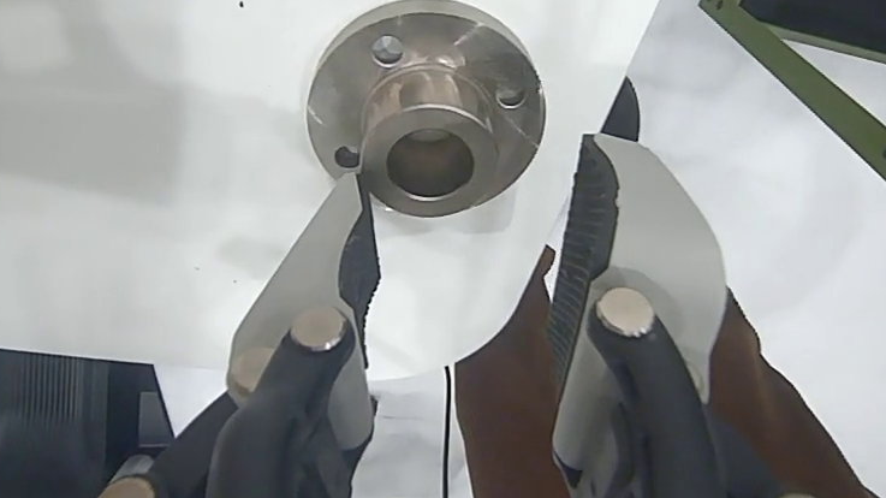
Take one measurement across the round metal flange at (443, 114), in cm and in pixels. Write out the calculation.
True size ≈ 5.3 cm
Opposite edges: (329, 49), (528, 163)
Size in pixels = √((528 − 329)² + (163 − 49)²) = 229 px
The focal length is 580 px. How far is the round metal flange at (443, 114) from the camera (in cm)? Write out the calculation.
Depth = focal length × true size / size in pixels = 580 × 5.3 / 229 = 13.4 cm
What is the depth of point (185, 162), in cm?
14.6
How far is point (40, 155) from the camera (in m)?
0.142
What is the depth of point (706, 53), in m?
0.824
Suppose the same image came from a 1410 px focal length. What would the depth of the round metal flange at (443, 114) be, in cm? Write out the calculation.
Depth = focal length × true size / size in pixels = 1410 × 5.3 / 229 = 32.6 cm
